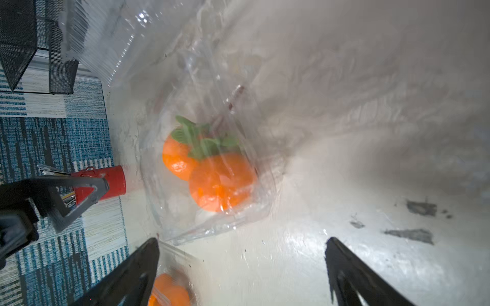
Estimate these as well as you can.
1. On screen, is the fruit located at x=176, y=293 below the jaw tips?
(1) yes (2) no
1
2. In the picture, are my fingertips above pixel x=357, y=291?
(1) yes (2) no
1
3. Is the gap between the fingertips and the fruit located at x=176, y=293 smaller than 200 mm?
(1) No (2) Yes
1
